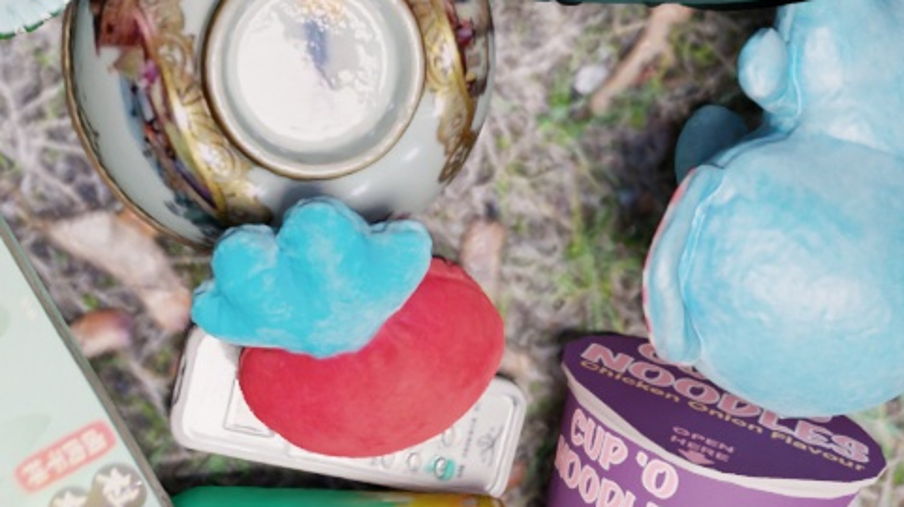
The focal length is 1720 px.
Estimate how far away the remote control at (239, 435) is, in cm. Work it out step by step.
Edge pixels: (173, 390), (519, 444)
Physical span across the view ≈ 13.3 cm
Apparent span = sqrt((519 - 173)^2 + (444 - 390)^2) = 350 px
Depth = focal length * physical span / apparent span = 1720 * 13.3 / 350 = 65.4 cm
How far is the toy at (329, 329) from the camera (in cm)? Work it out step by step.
Edge pixels: (191, 321), (503, 321)
Physical span across the view ≈ 10.7 cm
Apparent span = 503 - 191 = 312 px
Depth = focal length * physical span / apparent span = 1720 * 10.7 / 312 = 59.0 cm
